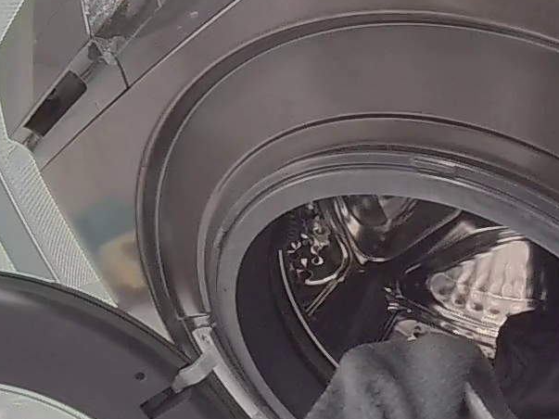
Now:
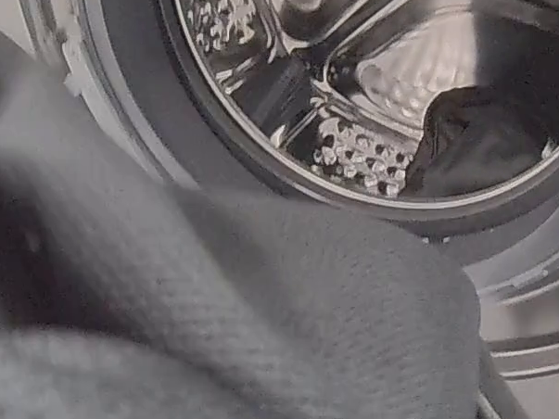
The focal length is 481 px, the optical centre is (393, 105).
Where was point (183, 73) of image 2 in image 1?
[297, 346]
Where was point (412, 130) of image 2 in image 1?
[484, 335]
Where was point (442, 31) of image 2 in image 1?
[502, 254]
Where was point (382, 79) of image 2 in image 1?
[452, 287]
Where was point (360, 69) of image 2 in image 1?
[431, 281]
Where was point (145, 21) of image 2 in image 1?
[262, 304]
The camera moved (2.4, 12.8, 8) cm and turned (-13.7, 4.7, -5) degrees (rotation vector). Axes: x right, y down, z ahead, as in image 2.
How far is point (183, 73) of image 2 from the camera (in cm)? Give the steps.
Same point in image 1: (297, 346)
Lens distortion: too large to triangulate
Depth ~ 33.8 cm
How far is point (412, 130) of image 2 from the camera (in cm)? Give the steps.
Same point in image 1: (484, 335)
Lens distortion: too large to triangulate
Depth ~ 55.5 cm
